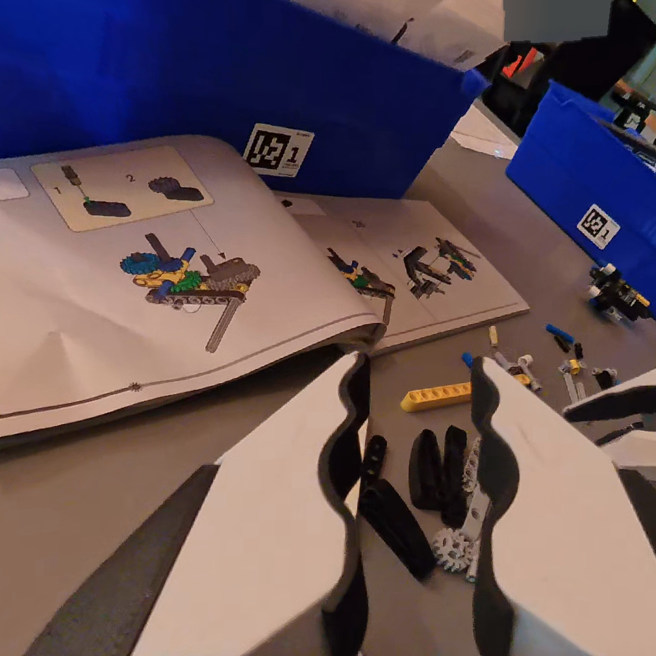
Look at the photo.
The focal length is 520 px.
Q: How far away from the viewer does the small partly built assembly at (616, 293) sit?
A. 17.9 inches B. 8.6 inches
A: A. 17.9 inches
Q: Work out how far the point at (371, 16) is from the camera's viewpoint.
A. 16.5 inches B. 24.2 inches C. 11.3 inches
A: C. 11.3 inches
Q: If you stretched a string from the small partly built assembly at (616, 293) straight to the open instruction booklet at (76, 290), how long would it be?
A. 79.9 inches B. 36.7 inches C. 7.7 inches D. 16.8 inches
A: D. 16.8 inches
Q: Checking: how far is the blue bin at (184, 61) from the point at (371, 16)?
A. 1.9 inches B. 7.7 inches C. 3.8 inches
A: C. 3.8 inches
